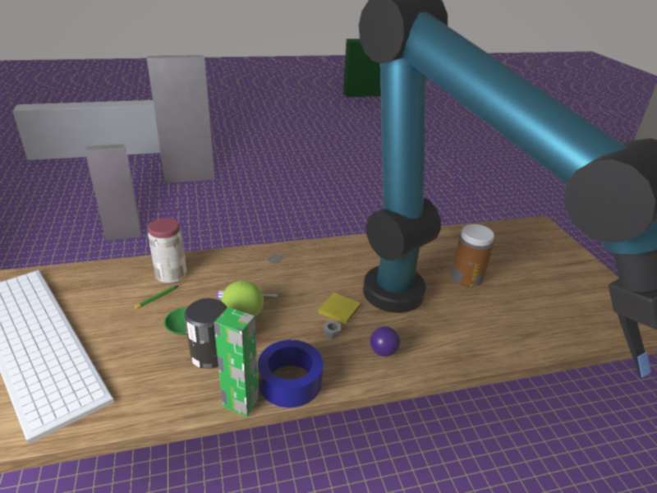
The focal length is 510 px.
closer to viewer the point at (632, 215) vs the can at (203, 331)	the point at (632, 215)
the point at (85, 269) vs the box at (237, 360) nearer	the box at (237, 360)
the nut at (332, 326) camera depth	40.0 inches
